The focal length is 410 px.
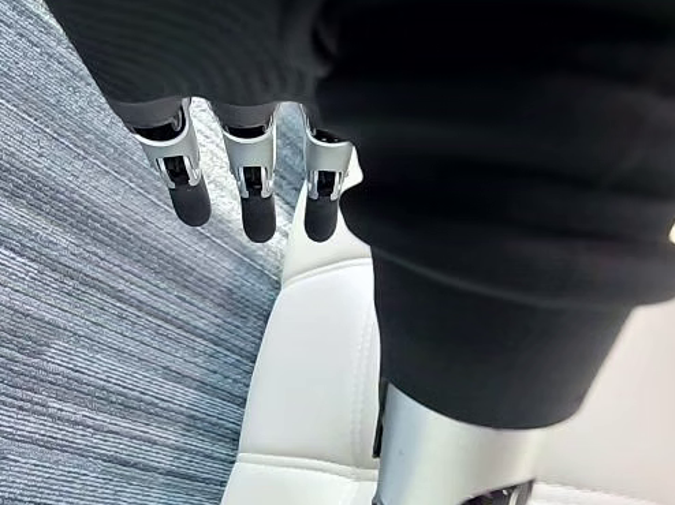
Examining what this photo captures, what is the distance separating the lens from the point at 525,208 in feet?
0.20

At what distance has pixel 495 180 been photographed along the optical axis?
61 millimetres

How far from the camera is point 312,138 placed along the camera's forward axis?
0.445 ft

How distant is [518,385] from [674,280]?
29 millimetres

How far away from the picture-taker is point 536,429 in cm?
7.4

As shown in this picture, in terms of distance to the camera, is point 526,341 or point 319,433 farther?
point 319,433

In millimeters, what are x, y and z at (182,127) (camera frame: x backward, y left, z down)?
(-128, 46, -37)

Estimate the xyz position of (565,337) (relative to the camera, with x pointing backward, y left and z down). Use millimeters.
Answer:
(-66, -37, 14)

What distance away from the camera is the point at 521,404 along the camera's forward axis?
0.07 m

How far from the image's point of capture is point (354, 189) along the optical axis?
0.251 ft

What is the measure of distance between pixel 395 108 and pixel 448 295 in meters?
0.03

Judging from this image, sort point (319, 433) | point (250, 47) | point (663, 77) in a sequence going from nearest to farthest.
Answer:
point (663, 77)
point (250, 47)
point (319, 433)

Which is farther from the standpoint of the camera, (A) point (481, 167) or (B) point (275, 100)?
(B) point (275, 100)

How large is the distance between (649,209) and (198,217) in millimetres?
154

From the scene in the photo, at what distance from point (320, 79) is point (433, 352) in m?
0.05

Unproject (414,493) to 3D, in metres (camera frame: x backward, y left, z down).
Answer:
(-0.082, -0.016, 0.050)

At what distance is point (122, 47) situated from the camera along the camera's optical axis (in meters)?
0.08

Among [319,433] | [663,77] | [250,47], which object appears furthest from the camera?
[319,433]

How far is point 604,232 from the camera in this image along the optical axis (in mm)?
61

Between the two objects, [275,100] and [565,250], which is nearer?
[565,250]

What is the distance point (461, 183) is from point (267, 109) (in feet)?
0.29

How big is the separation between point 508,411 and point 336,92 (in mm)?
62

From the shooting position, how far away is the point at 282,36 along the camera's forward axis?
6.9cm
